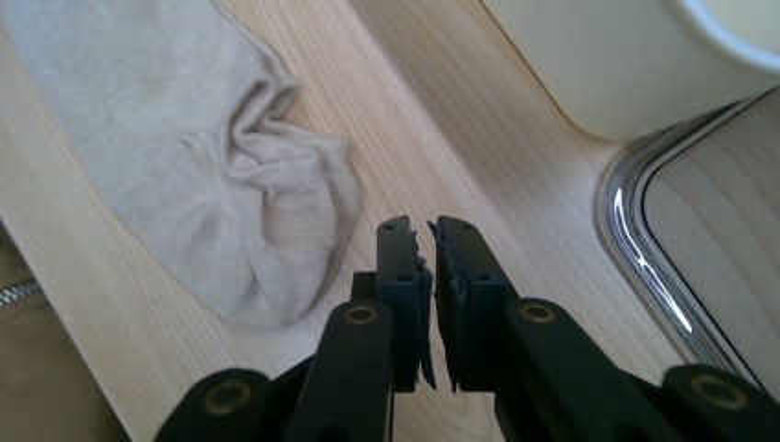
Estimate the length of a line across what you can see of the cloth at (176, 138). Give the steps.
Actual span: about 9.2 cm
Endpoints: (102, 198), (276, 59)
Span in pixels = sqrt((276 - 102)^2 + (198 - 59)^2) = 223 px
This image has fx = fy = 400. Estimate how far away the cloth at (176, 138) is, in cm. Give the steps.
Depth = focal length * actual span / span in pixels = 400 * 9.2 / 223 = 16.5 cm
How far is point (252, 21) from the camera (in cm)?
16.6
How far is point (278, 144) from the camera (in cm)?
16.3
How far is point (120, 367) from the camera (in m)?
0.159
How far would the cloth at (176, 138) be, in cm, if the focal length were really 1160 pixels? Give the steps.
Depth = focal length * actual span / span in pixels = 1160 * 9.2 / 223 = 47.9 cm
